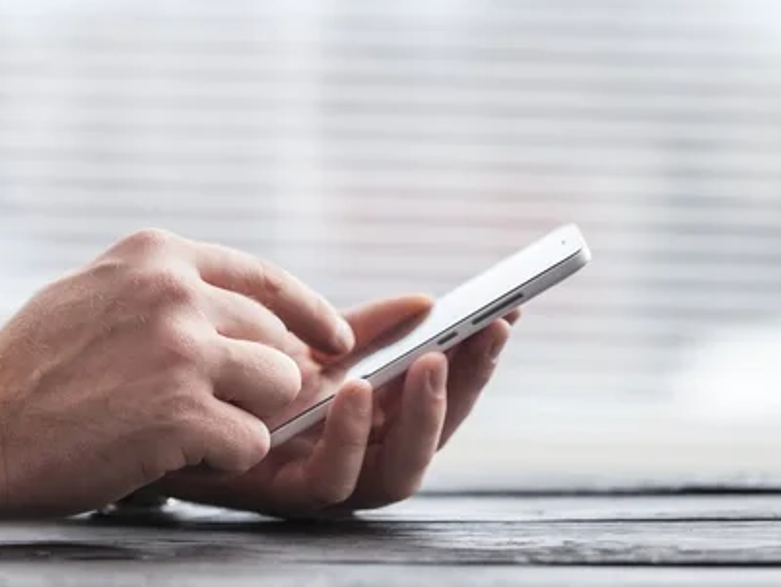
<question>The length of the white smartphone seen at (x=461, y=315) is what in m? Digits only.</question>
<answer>0.132</answer>
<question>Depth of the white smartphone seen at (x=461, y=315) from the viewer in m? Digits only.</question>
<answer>0.777</answer>
